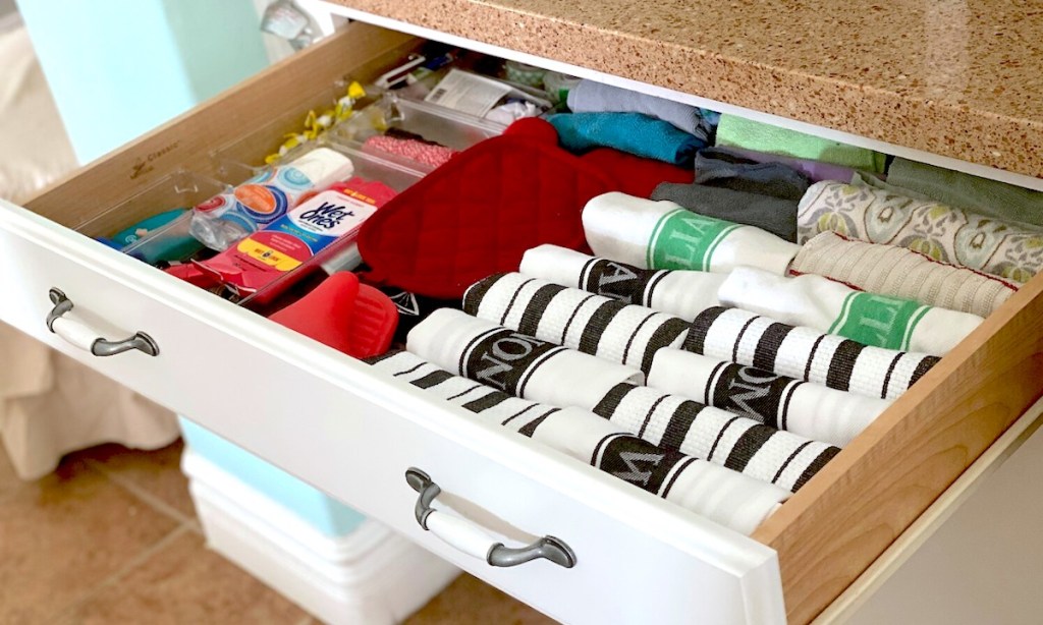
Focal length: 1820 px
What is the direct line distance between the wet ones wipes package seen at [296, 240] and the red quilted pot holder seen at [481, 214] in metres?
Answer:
Estimated: 0.16m.
